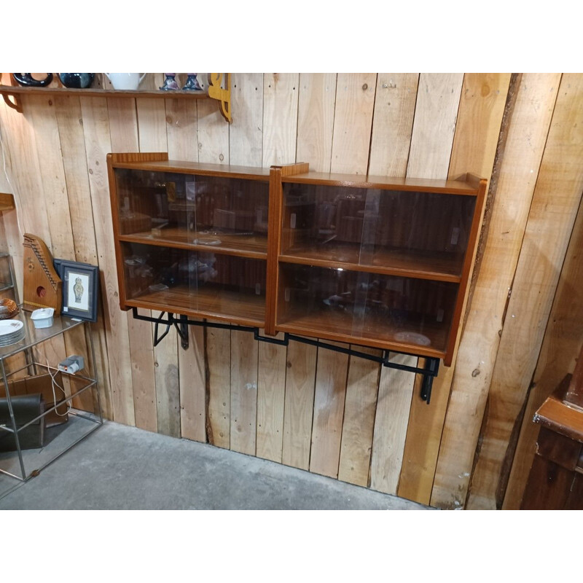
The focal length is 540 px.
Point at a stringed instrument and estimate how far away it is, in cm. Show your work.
Position in the image: (40, 277)
Opposite edges: (31, 235), (55, 315)
Size in pixels = √((55 - 31)² + (315 - 235)²) = 84 px
Real size ≈ 48.0 cm
Distance from the camera = focal length × real size / size in pixels = 540 × 48.0 / 84 = 308.6 cm
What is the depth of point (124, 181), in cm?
241.2
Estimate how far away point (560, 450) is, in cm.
202.1
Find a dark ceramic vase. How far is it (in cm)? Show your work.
Position in the image: (31, 80)
Opposite edges: (14, 77), (52, 80)
Size in pixels = √((52 - 14)² + (80 - 77)²) = 38 px
Real size ≈ 18.8 cm
Distance from the camera = focal length × real size / size in pixels = 540 × 18.8 / 38 = 267.2 cm
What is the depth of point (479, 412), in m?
2.564
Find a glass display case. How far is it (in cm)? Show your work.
Position in the image: (376, 258)
Opposite edges: (278, 256), (471, 261)
Size in pixels = √((471 - 278)² + (261 - 256)²) = 193 px
Real size ≈ 80.2 cm
Distance from the camera = focal length × real size / size in pixels = 540 × 80.2 / 193 = 224.4 cm
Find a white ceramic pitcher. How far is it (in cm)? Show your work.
Position in the image: (125, 80)
Opposite edges: (106, 76), (142, 80)
Size in pixels = √((142 - 106)² + (80 - 76)²) = 36 px
Real size ≈ 17.0 cm
Distance from the camera = focal length × real size / size in pixels = 540 × 17.0 / 36 = 255.0 cm
